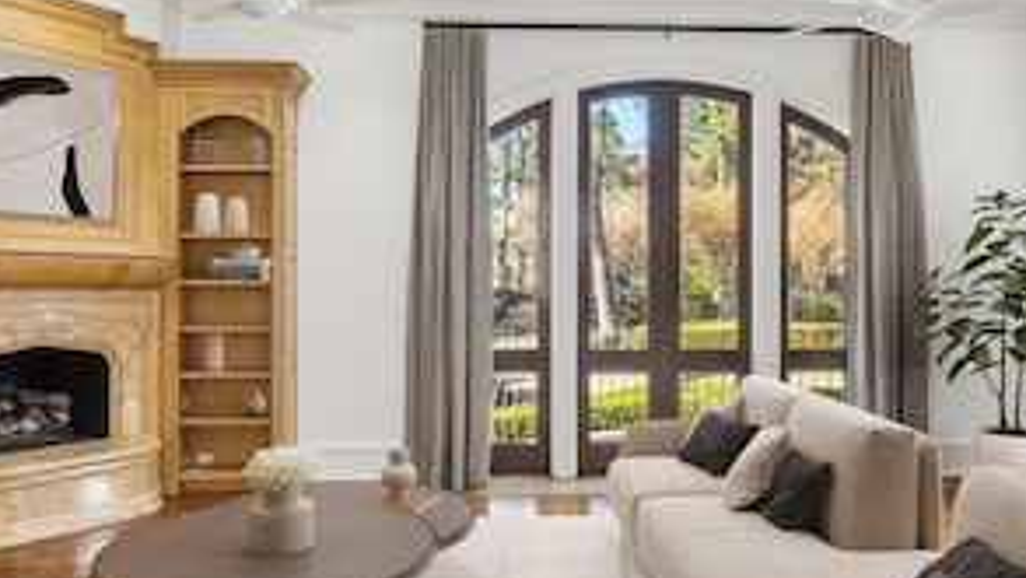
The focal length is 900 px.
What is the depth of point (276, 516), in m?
3.191
